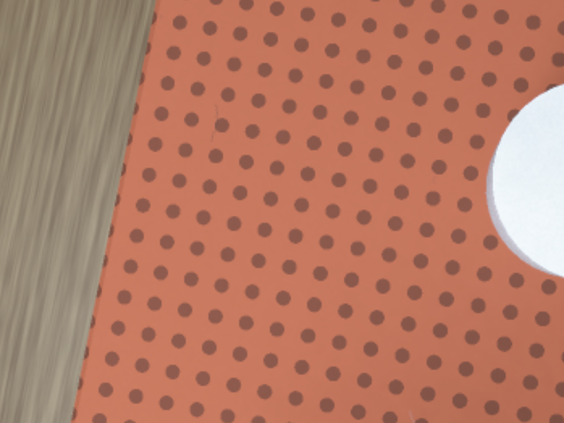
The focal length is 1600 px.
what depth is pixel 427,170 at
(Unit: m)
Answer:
0.534
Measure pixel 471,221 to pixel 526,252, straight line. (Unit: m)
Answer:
0.068
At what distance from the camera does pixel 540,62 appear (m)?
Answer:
0.531
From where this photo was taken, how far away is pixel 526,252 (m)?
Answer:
0.464
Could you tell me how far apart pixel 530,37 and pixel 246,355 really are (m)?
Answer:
0.142
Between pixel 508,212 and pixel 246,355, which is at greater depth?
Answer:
pixel 246,355
